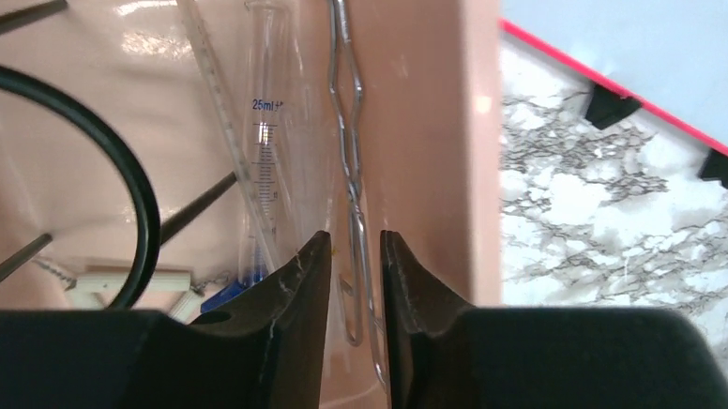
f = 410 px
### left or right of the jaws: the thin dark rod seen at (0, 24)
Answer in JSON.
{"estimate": "left"}

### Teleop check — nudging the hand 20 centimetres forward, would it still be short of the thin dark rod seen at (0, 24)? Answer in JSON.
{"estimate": false}

